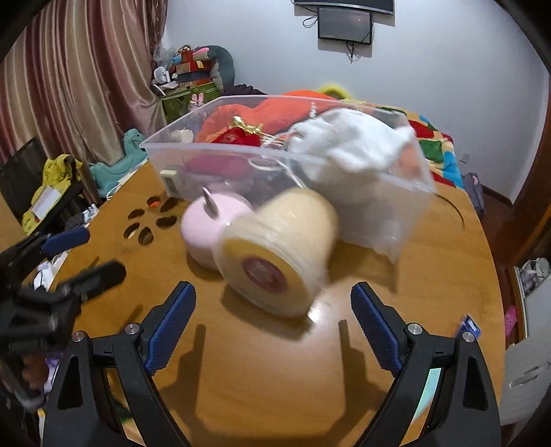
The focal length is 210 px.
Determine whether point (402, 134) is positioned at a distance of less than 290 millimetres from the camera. Yes.
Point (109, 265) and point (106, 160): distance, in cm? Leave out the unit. 184
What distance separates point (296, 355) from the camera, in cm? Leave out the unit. 12
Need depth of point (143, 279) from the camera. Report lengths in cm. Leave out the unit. 16
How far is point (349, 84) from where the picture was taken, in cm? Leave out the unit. 131
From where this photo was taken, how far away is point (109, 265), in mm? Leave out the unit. 107
